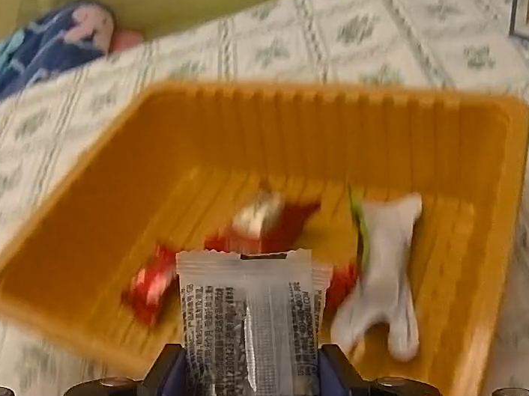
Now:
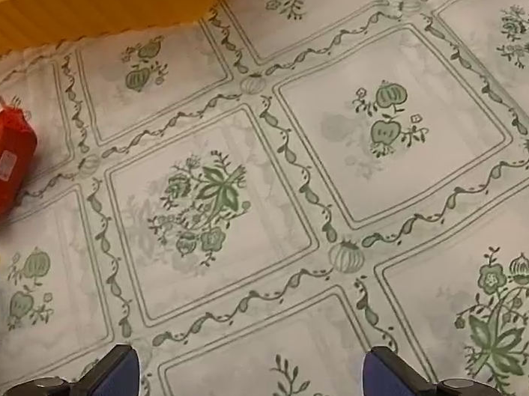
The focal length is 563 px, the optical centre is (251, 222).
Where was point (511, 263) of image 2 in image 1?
out of view
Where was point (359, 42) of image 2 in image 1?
out of view
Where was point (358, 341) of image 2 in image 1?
out of view
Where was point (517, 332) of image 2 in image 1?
out of view
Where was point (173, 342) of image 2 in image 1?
out of view
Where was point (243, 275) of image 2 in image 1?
out of view
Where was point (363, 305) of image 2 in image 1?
out of view
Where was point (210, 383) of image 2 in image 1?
out of view
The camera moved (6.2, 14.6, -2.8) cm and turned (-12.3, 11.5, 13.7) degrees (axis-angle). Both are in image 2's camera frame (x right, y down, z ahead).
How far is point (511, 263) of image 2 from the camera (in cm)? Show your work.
In image 1: out of view, so can't triangulate
Estimated depth ≈ 18.5 cm
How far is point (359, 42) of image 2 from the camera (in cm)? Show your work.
In image 1: out of view, so can't triangulate
Estimated depth ≈ 25.2 cm
